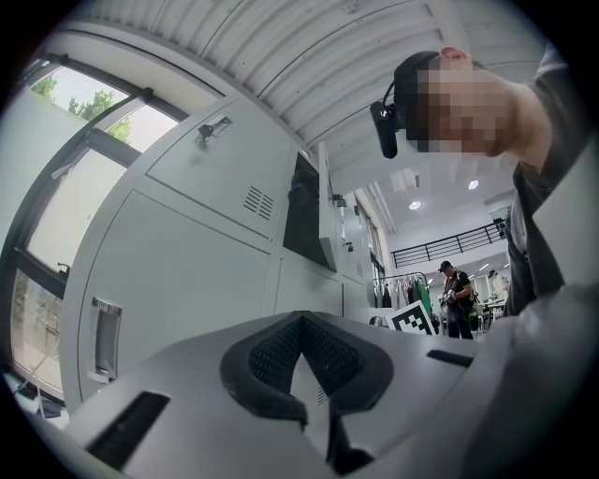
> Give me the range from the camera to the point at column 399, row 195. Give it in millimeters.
about 4071 millimeters
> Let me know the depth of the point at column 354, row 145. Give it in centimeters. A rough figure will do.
about 134 centimeters
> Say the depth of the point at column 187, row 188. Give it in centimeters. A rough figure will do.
about 19 centimeters
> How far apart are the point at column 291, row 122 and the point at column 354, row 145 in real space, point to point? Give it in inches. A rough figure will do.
about 29 inches
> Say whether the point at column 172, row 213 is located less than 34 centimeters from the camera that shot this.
yes
